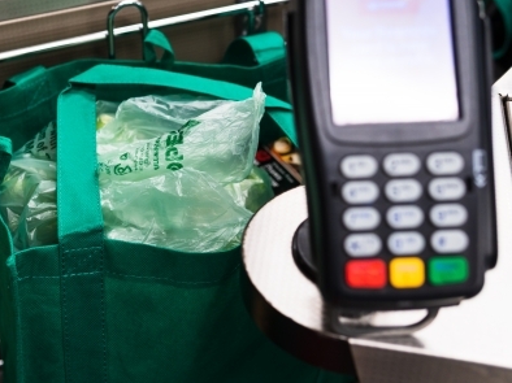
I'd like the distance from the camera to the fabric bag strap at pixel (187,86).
1169 millimetres

